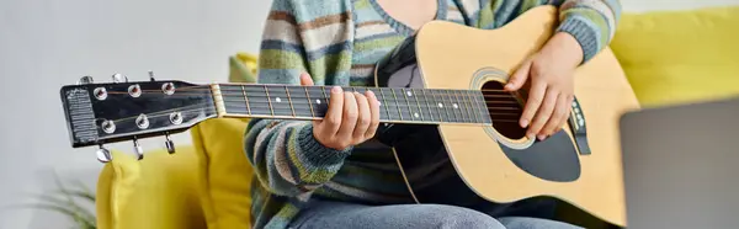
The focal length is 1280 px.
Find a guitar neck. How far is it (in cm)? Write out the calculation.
Pixel: (322, 96)
Endpoints: (213, 99), (487, 108)
Size in the image = √((487 − 213)² + (108 − 99)²) = 274 px
True size ≈ 43.0 cm
Depth = focal length × true size ÷ size in the image = 1280 × 43.0 ÷ 274 = 200.9 cm
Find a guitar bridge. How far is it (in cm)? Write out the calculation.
Pixel: (579, 128)
Endpoints: (575, 96), (584, 154)
Size in the image = √((584 − 575)² + (154 − 96)²) = 59 px
True size ≈ 11.0 cm
Depth = focal length × true size ÷ size in the image = 1280 × 11.0 ÷ 59 = 238.6 cm
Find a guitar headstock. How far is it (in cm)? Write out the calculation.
Pixel: (132, 111)
Endpoints: (65, 116), (213, 105)
Size in the image = √((213 − 65)² + (116 − 105)²) = 148 px
True size ≈ 21.0 cm
Depth = focal length × true size ÷ size in the image = 1280 × 21.0 ÷ 148 = 181.6 cm
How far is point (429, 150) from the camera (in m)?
2.197
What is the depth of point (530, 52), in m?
2.442
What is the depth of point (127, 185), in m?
2.288
